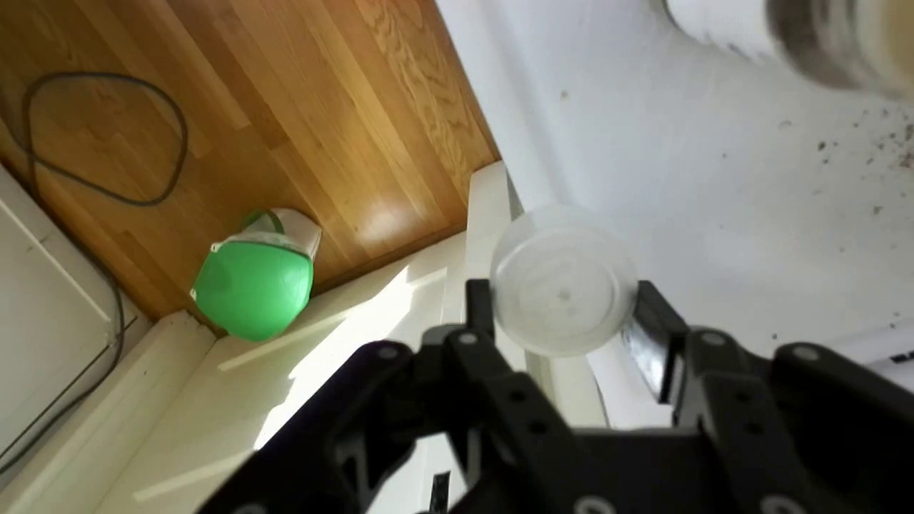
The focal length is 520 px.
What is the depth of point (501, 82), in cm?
18.8
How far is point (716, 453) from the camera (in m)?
0.083
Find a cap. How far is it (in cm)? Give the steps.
Location: (563, 285)
Edge pixels: (555, 205), (572, 355)
Apparent span = sqrt((572 - 555)^2 + (355 - 205)^2) = 151 px
Actual span ≈ 4.7 cm
Depth = focal length * actual span / apparent span = 520 * 4.7 / 151 = 16.2 cm
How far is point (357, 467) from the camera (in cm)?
9.6
